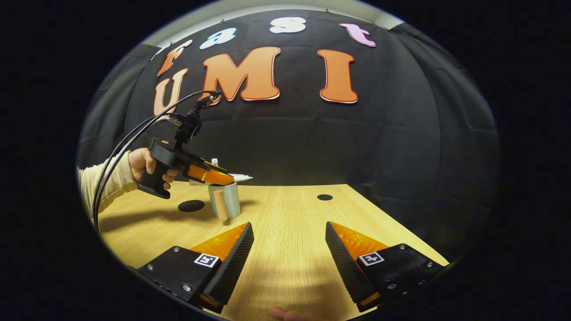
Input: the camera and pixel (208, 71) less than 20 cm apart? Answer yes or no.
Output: No
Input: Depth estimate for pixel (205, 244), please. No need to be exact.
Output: Pixel (205, 244) sits about 9 cm away.
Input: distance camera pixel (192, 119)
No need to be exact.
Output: Around 21 cm.
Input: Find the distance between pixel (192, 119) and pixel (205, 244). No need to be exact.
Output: About 24 cm.
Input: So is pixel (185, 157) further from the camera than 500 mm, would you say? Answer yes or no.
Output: No
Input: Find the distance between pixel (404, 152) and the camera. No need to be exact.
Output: Roughly 47 cm.
